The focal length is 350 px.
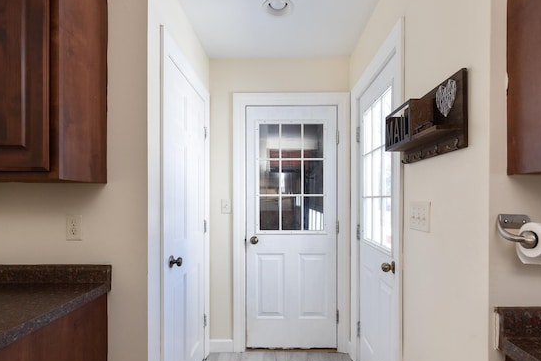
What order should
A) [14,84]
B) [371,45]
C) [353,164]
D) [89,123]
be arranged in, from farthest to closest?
[353,164] → [371,45] → [89,123] → [14,84]

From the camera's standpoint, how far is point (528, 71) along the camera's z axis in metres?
0.90

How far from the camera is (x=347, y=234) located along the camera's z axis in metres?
2.71

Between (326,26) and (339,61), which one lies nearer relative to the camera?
(326,26)

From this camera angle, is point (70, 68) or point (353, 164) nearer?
point (70, 68)

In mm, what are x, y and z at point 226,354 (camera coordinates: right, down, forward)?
(-346, 1370, 2693)

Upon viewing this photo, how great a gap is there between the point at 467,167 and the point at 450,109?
0.67ft

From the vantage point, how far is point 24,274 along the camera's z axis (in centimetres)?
151

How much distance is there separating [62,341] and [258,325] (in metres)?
1.78

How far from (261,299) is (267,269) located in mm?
248

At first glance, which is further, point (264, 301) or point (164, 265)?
point (264, 301)

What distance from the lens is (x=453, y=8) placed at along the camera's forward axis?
118 cm

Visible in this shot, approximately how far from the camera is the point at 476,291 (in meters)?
1.01

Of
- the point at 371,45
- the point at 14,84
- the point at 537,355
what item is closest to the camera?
the point at 537,355

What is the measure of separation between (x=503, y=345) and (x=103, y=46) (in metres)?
1.83

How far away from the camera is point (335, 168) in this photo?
277cm

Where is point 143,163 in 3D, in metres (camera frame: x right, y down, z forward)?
(-0.56, -0.07, 1.55)

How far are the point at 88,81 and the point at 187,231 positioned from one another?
3.52 ft

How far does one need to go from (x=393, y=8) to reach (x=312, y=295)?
81.5 inches

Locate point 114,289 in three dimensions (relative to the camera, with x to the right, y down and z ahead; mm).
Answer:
(-687, 481, 1520)

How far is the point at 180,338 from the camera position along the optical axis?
203 centimetres

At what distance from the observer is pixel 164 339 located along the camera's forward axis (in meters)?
1.71

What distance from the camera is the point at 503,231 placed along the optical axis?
3.04ft
